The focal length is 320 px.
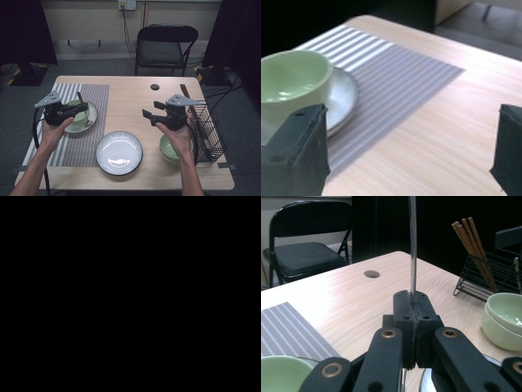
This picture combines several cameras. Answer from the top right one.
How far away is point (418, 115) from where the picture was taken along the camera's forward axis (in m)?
0.435

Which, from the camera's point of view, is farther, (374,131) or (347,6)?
(347,6)

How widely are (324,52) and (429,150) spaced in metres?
0.311

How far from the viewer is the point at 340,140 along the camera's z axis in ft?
1.343

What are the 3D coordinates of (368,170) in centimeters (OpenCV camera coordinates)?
(-2.7, 8.3, 36.8)

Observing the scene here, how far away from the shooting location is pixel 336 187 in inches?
13.84

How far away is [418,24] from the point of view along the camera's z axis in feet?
5.382

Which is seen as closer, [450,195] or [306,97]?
[450,195]

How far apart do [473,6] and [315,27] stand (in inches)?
46.55

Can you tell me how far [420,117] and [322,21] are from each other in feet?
4.543

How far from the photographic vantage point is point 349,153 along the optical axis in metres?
0.390

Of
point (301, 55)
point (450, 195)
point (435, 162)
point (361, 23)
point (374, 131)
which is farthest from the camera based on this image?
point (361, 23)

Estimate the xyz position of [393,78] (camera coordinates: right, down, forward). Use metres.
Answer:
(0.003, -0.031, 0.510)

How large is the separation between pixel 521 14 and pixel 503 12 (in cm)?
11.1

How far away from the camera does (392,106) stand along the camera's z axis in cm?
45.5

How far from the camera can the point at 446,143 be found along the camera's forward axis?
38.9 cm

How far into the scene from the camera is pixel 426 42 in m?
0.592

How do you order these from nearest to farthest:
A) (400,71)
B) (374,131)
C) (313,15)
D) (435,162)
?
1. (435,162)
2. (374,131)
3. (400,71)
4. (313,15)

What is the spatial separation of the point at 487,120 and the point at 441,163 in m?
0.094

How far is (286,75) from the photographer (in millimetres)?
461

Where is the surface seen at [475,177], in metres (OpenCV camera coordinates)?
(0.090, 0.086, 0.347)

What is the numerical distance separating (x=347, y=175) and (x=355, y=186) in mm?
18

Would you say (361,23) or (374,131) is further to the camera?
(361,23)
